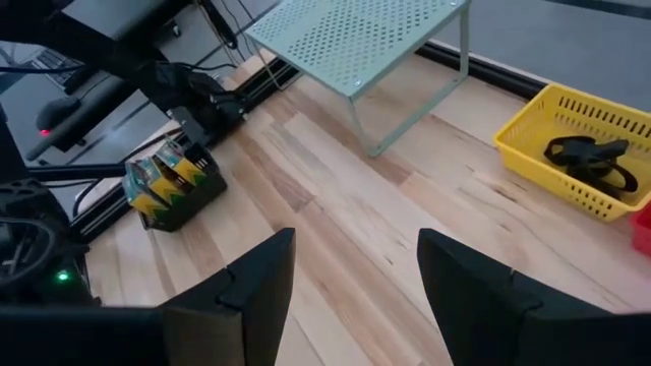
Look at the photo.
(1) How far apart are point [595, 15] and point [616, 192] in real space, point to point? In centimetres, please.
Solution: roughly 183.3 centimetres
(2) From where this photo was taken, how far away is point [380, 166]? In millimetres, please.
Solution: About 504 millimetres from the camera.
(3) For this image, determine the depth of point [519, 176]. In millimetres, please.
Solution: Point [519, 176] sits about 417 millimetres away.
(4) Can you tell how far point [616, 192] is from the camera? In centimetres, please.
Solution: Roughly 35.7 centimetres.
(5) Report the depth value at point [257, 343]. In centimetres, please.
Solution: 6.9 centimetres or so.
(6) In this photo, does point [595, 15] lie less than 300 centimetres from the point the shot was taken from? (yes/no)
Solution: Yes.
